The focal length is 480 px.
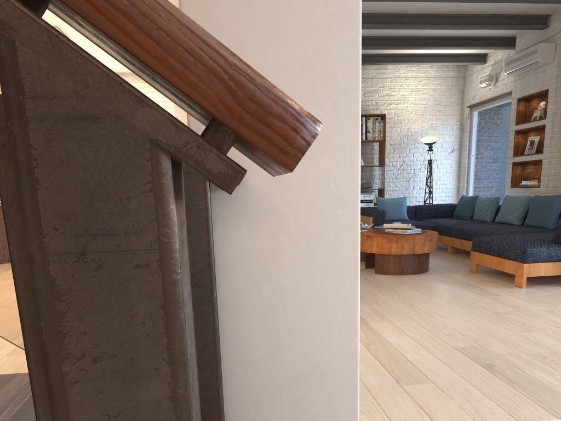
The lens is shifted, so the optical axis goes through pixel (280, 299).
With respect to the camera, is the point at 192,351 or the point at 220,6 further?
the point at 220,6

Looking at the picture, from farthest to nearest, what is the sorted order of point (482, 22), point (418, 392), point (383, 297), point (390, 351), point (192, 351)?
point (482, 22), point (383, 297), point (390, 351), point (418, 392), point (192, 351)

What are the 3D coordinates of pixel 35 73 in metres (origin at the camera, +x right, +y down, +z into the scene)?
(-0.13, -0.12, 0.26)

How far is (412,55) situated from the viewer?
25.3 ft

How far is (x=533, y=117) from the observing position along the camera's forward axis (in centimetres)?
661

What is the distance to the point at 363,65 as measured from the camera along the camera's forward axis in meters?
8.34

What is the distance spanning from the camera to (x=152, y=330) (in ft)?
0.98

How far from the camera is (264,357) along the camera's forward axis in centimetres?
136

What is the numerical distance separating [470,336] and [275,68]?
8.22 feet

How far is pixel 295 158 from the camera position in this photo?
10.9 inches

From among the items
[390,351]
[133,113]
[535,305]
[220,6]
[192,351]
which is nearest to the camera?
[133,113]

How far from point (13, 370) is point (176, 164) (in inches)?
7.2

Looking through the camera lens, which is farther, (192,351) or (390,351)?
(390,351)

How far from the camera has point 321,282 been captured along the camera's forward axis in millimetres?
1330

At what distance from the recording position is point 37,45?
257 millimetres

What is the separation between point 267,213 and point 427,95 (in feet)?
27.9

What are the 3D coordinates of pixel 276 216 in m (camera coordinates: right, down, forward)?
(-0.01, -0.22, 1.28)

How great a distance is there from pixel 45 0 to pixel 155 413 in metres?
0.27

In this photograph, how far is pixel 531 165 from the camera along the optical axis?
6.89m

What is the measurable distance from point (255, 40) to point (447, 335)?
2516mm

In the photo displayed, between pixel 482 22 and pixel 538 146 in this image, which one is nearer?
pixel 482 22

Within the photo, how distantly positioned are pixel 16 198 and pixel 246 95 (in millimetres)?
154

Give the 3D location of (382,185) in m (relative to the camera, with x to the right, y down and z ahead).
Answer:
(1.83, -2.04, 8.53)
